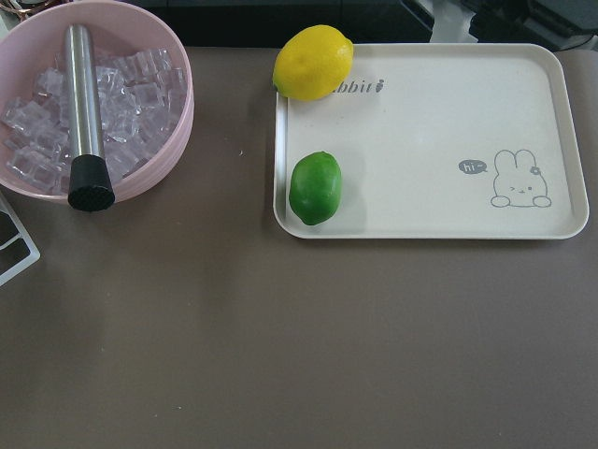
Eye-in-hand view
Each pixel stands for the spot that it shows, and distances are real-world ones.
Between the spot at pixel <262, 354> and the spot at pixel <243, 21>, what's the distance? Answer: About 36.4 centimeters
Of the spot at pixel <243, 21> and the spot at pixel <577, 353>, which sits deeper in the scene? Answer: The spot at pixel <243, 21>
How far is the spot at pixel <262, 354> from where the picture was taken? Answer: About 40.3 centimeters
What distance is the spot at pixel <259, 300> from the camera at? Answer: About 41.7 centimeters
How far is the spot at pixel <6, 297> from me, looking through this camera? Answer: About 42.4 centimeters
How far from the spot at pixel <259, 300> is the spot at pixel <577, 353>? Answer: About 29.7 centimeters
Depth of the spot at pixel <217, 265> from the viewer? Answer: About 42.8 centimeters
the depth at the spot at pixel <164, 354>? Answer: About 40.5 centimeters
